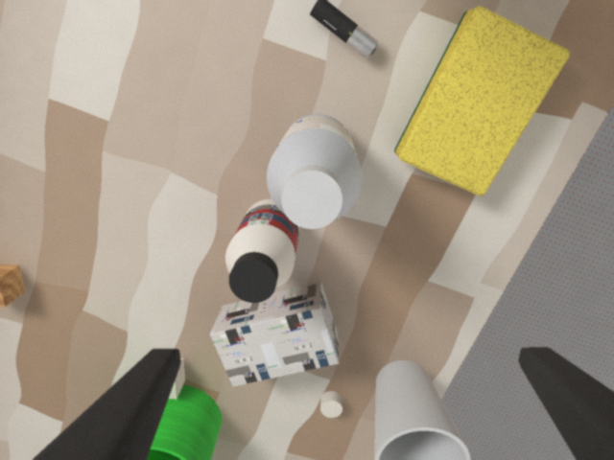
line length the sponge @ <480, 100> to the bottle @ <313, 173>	158 mm
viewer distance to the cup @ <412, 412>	334 mm
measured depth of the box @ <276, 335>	348 mm
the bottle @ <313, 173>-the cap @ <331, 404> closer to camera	the bottle
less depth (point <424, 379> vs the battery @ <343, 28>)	the battery @ <343, 28>
